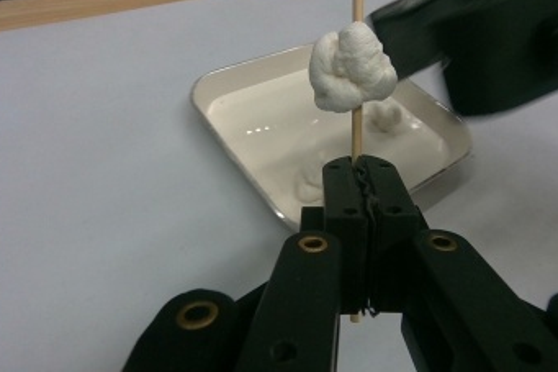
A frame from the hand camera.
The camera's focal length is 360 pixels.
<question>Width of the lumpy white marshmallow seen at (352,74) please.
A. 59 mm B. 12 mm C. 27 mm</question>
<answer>C</answer>
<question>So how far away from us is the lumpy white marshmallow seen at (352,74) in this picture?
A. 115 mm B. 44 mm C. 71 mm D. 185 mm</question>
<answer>A</answer>
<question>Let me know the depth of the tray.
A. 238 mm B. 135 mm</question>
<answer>A</answer>
